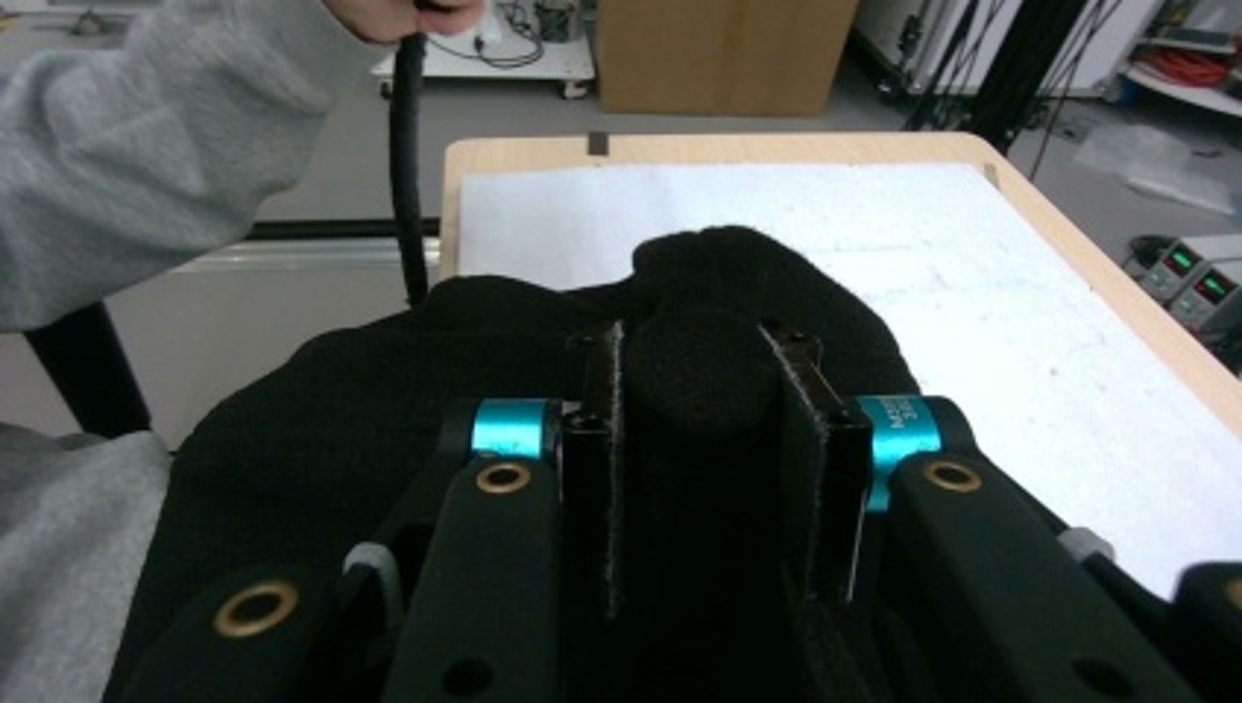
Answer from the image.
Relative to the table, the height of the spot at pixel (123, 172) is 9 centimeters.
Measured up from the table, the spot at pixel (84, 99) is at 13 centimeters.
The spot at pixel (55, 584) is 0 centimeters above the table.
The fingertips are 22 centimeters off the table.
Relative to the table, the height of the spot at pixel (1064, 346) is 0 centimeters.
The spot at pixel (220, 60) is 16 centimeters above the table.
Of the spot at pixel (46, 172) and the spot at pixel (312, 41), the spot at pixel (312, 41) is higher.
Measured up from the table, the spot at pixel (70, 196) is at 8 centimeters.
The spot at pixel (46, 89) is 13 centimeters above the table.
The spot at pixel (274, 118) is 12 centimeters above the table.
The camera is 31 centimeters above the table.
